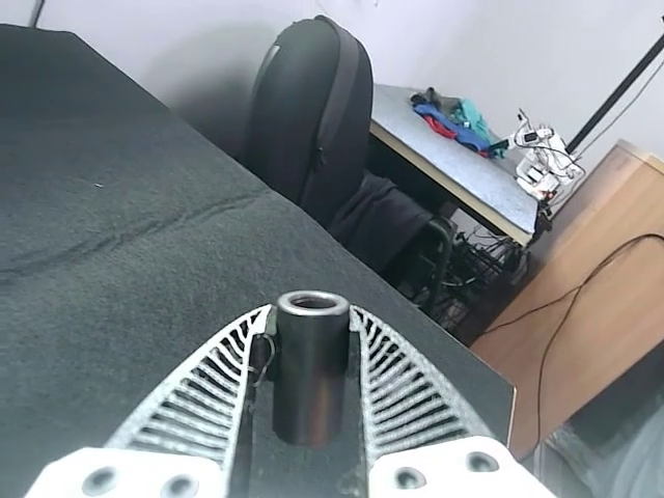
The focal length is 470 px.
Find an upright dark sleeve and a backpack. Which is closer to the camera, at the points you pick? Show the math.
Upright dark sleeve: at (310, 364), depth ≈ 11.9 cm
Backpack: at (312, 105), depth ≈ 60.8 cm
Compare the depths: 11.9 < 60.8
Answer: upright dark sleeve
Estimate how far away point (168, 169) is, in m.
0.412
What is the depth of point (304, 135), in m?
0.613
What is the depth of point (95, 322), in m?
0.259
